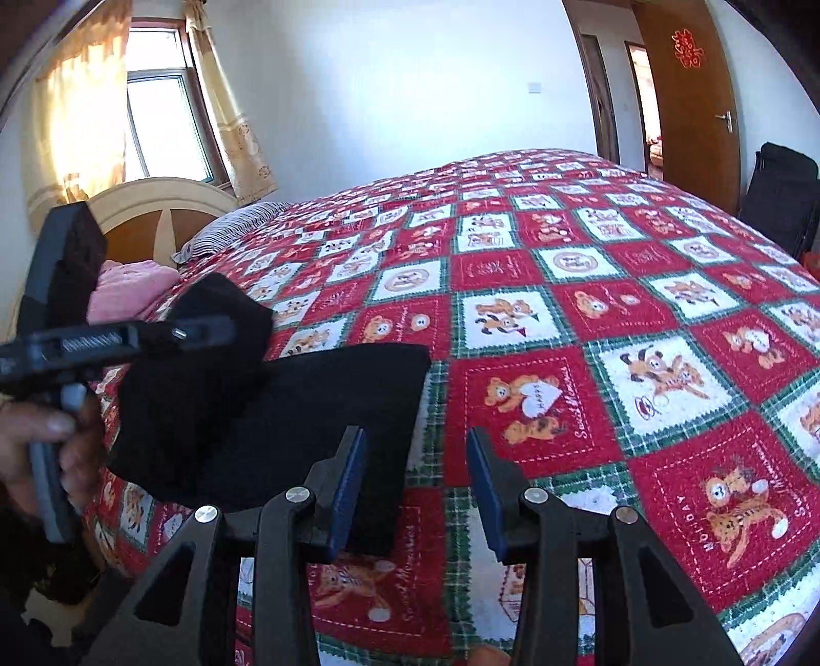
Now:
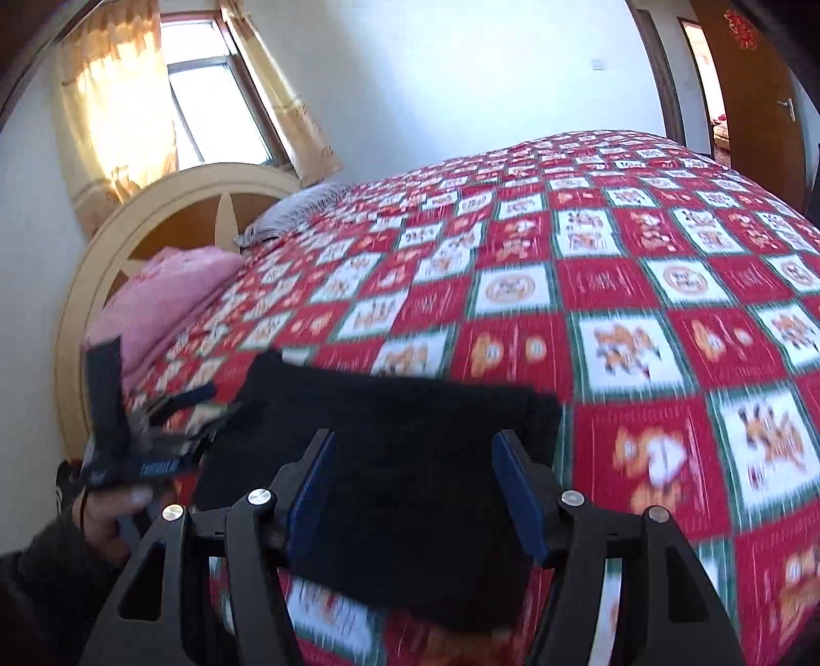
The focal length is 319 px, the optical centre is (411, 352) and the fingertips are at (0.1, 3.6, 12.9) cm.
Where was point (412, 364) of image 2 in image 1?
[315, 343]
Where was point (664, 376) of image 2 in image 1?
[541, 333]
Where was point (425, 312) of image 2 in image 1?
[332, 304]
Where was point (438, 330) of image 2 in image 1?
[340, 316]
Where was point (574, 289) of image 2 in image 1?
[464, 275]
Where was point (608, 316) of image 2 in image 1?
[491, 293]
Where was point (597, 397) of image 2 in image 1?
[472, 353]
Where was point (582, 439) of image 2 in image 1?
[456, 386]
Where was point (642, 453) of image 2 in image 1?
[515, 394]
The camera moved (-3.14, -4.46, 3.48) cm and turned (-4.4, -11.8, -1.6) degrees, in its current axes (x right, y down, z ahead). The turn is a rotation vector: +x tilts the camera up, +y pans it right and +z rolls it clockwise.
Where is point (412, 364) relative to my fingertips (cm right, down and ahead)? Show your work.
Match in image 1: (315, 343)
Lens distortion: small
Corrected for the turn = (315, 343) rotated by (4.4, 11.8, 1.6) degrees = (384, 317)
Shift in y = 317 - 364 = -47 px
Pixels from centre = 317 - 352 = -35 px
Depth = (focal length * move down - pixels from centre * move ahead) / shift = (319 * (-4.46) - (-35) * 3.48) / (-47) = (-1422.74 - (-121.8)) / (-47) = -1300.94 / (-47) = 27.7 cm
Right of the camera = (x - centre x) * depth / focal length = (412 - 411) * 27.7 / 319 = 0.1 cm
Down from the camera = (y - centre y) * depth / focal length = (364 - 352) * 27.7 / 319 = 1.0 cm
From the fingertips = (right, down, depth) - fingertips = (0.1, 1.0, 27.7) - (0.1, 3.6, 12.9) = (0.0, -2.6, 14.8) cm
Would the fingertips close on that exact spot? no
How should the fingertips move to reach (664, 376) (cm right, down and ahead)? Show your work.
Match in image 1: (541, 333)
Lens distortion: too large to triangulate
Depth by eye ~ 16.8 cm
Right of the camera ~ 17.6 cm
Down from the camera ~ 1.7 cm
From the fingertips = (right, down, depth) - fingertips = (17.6, 1.7, 16.8) - (0.1, 3.6, 12.9) = (17.5, -1.9, 3.9) cm
Would the fingertips close on that exact spot? no
